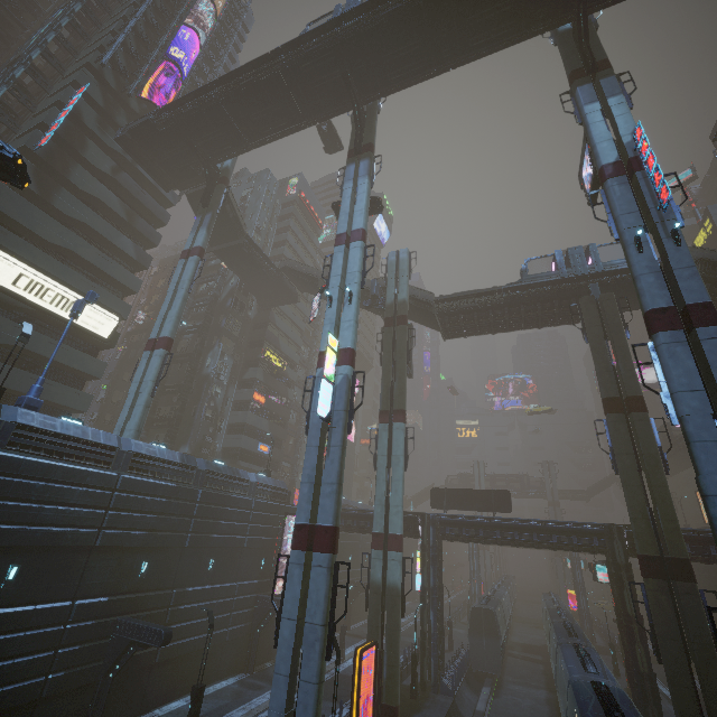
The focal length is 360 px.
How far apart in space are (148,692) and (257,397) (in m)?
29.5

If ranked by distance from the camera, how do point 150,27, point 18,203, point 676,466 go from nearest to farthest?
point 18,203, point 150,27, point 676,466

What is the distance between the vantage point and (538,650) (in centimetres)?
4444

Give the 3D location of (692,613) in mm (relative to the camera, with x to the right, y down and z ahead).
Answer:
(16528, 12597, 17719)

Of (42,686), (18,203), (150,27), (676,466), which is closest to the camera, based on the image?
(42,686)

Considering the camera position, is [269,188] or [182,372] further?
[269,188]

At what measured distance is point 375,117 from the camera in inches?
1161

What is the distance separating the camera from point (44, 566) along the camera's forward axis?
1669cm

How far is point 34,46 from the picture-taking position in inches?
1340

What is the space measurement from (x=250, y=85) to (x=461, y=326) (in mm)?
26533

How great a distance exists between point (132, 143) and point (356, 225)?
2509 cm

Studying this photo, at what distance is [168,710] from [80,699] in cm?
557

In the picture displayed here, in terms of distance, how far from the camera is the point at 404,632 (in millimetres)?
42656

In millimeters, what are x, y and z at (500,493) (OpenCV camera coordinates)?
(13811, 13156, 34938)

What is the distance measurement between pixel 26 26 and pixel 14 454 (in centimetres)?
7082

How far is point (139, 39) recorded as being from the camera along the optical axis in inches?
1518

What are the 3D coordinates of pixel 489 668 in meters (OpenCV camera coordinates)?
(11.37, 26.99, 31.23)

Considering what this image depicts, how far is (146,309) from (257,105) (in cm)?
3505

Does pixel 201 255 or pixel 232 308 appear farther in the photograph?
pixel 232 308

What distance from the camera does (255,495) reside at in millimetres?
30906

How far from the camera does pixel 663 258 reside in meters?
15.9

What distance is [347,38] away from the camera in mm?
25281

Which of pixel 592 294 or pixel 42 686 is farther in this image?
pixel 592 294
